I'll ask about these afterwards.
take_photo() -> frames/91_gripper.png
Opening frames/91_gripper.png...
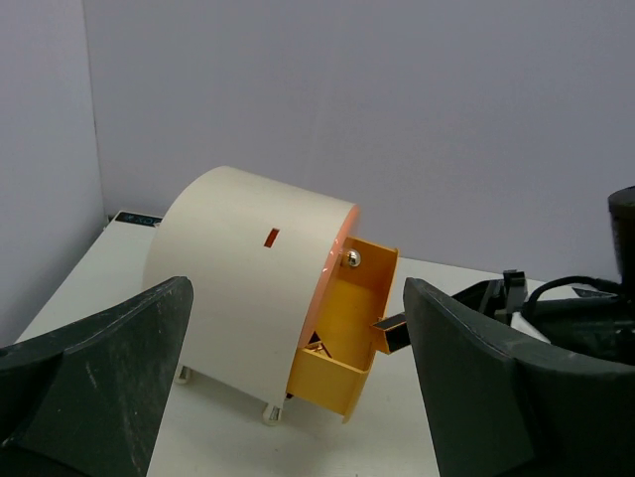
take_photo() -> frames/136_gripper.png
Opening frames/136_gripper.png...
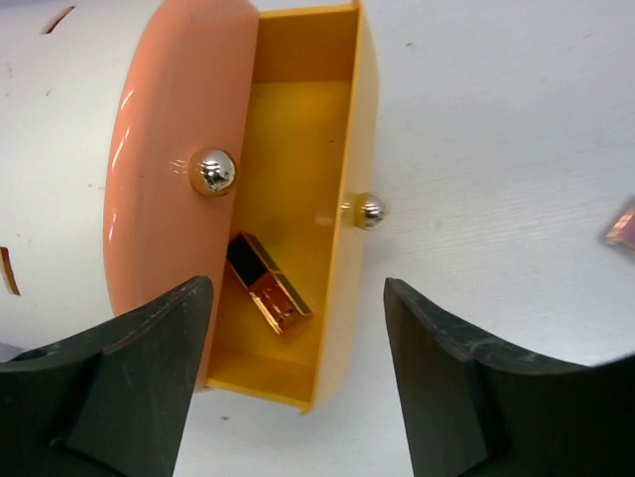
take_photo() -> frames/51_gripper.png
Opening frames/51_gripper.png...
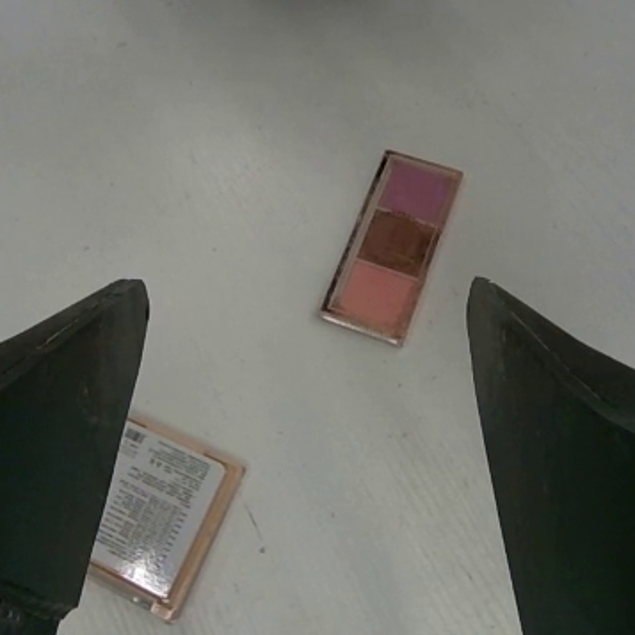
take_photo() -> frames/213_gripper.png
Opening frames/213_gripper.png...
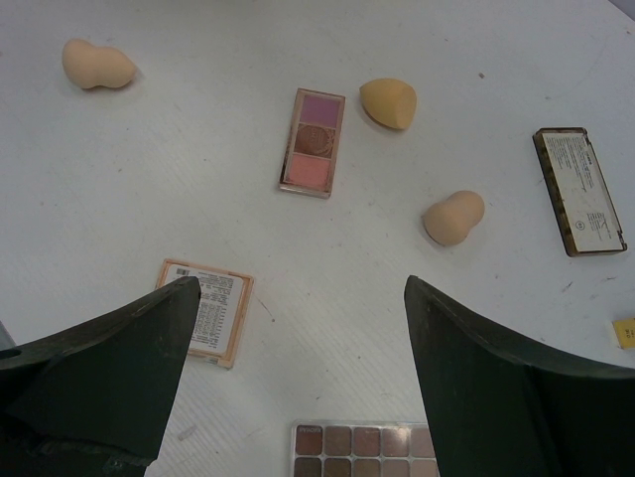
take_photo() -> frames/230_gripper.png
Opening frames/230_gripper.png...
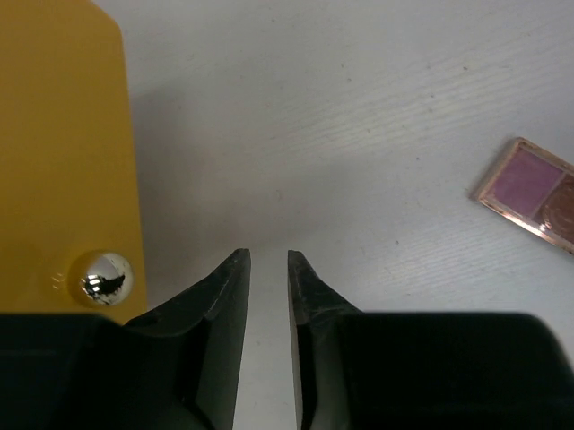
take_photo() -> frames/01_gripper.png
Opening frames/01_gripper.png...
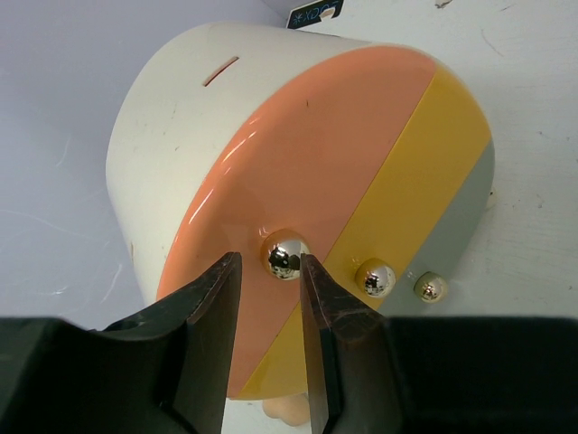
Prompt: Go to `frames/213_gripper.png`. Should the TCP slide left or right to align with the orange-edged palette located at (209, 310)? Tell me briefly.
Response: Hmm, left.

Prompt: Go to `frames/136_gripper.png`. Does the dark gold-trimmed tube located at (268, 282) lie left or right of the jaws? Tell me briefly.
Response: Left for the dark gold-trimmed tube located at (268, 282).

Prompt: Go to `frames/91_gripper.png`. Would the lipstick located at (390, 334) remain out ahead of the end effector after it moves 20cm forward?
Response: No

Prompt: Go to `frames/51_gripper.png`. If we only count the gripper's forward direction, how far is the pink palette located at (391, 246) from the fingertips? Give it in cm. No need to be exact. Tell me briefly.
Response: 14cm in the pointing direction.

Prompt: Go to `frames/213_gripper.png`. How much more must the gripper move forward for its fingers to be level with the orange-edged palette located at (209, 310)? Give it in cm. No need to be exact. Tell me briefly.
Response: Roughly 6cm ahead of the tips.

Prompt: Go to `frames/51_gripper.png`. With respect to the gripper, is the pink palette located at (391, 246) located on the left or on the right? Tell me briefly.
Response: Confirmed: right.

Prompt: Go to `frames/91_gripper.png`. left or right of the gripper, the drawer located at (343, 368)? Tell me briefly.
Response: Should be right.

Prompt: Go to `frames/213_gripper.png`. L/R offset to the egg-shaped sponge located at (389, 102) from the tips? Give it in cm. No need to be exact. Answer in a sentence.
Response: That's 7cm right.

